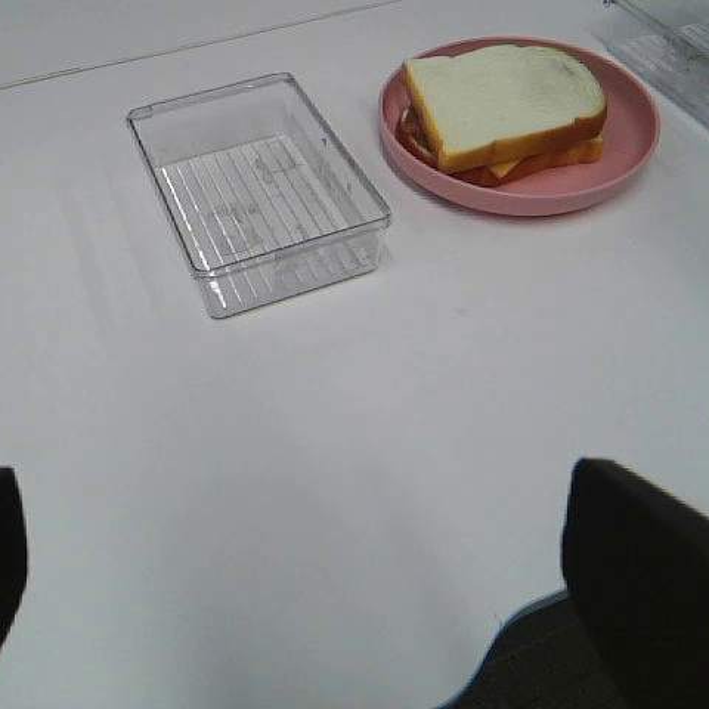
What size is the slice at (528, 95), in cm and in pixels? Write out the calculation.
Real span ≈ 13.6 cm
Opposite edges: (420, 118), (596, 81)
Span in the image = √((596 - 420)² + (118 - 81)²) = 180 px
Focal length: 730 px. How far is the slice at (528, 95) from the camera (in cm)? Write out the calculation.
Depth = focal length × real span / span in the image = 730 × 13.6 / 180 = 55.2 cm
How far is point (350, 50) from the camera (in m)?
0.687
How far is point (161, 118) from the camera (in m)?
0.558
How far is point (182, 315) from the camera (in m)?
0.481
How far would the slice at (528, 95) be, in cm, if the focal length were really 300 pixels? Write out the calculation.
Depth = focal length × real span / span in the image = 300 × 13.6 / 180 = 22.7 cm
